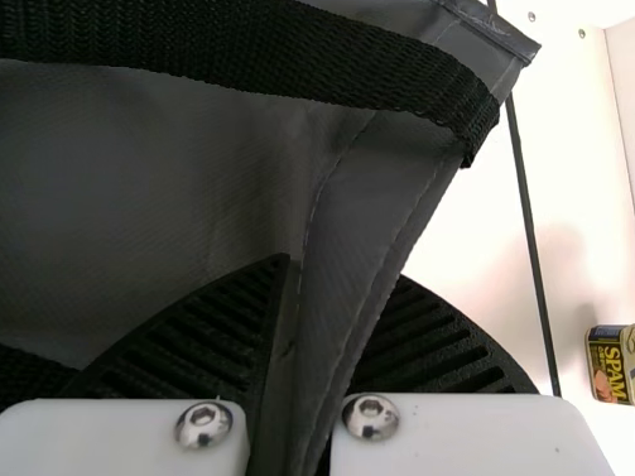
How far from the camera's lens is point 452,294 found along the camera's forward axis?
47.2 centimetres

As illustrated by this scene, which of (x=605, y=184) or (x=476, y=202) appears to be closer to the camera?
(x=476, y=202)

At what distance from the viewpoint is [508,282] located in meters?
0.52

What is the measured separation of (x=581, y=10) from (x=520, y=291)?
1.378 ft

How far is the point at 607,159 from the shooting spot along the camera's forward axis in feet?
2.24

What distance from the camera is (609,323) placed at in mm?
639

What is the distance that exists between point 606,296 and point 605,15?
0.41 m

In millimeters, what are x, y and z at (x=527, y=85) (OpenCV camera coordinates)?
(258, -188, 583)

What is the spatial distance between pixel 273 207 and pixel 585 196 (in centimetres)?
58.2

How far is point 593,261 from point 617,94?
0.931ft

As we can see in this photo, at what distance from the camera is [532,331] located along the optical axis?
540 mm

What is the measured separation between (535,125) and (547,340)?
0.26 m

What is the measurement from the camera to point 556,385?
55.6 centimetres

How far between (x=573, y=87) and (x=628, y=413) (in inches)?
17.82

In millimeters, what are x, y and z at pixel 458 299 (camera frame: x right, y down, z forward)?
(139, 61, 478)

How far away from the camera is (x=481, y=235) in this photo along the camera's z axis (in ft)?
1.66

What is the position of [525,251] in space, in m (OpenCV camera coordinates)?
(0.238, 0.016, 0.548)

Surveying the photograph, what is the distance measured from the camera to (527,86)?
583mm

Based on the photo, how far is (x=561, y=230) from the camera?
1.945 feet
